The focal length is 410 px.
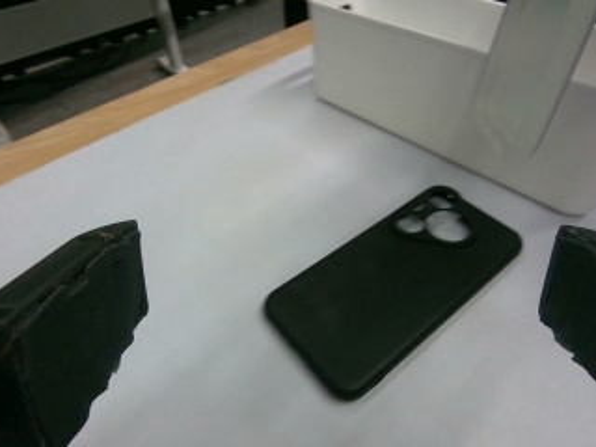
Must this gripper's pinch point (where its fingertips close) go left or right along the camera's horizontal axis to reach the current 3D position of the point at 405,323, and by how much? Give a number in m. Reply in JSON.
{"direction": "right", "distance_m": 0.047}

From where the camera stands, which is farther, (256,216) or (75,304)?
(256,216)

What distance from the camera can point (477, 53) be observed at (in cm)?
26.1

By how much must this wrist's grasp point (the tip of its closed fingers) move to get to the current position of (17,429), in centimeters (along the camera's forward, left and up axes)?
(-5.3, 5.2, -2.7)

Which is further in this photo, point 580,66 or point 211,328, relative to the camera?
point 580,66

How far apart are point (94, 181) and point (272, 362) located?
0.218 meters

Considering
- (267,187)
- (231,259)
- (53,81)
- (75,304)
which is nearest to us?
(75,304)

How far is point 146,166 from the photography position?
34.2 cm

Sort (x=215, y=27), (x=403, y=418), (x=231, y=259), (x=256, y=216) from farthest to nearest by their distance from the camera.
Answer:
(x=215, y=27), (x=256, y=216), (x=231, y=259), (x=403, y=418)

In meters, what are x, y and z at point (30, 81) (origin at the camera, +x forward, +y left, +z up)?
(1.809, 1.189, 0.634)

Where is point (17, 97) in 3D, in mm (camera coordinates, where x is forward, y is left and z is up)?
(1713, 1180, 530)

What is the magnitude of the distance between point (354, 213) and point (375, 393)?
13.0 centimetres

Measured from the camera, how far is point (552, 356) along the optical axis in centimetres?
21.5

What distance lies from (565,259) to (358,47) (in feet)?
0.947

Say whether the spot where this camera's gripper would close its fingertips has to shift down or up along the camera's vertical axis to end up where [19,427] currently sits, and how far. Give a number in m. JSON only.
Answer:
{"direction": "down", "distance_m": 0.027}

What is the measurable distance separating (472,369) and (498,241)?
0.294ft

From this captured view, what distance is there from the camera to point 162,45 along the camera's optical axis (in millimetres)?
2027

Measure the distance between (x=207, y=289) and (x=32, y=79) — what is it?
80.62 inches

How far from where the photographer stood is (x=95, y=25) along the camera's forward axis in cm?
152.2

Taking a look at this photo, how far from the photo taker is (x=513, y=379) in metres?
0.208

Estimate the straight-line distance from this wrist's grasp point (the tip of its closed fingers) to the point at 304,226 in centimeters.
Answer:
17.7

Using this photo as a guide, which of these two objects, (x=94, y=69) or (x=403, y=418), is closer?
(x=403, y=418)

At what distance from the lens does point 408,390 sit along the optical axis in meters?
0.206

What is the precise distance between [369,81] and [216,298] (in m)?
0.220

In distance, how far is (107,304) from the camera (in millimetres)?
74

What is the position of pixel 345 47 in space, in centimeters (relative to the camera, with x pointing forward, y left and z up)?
(33.8, -4.0, 14.8)

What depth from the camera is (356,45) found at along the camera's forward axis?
12.94 inches
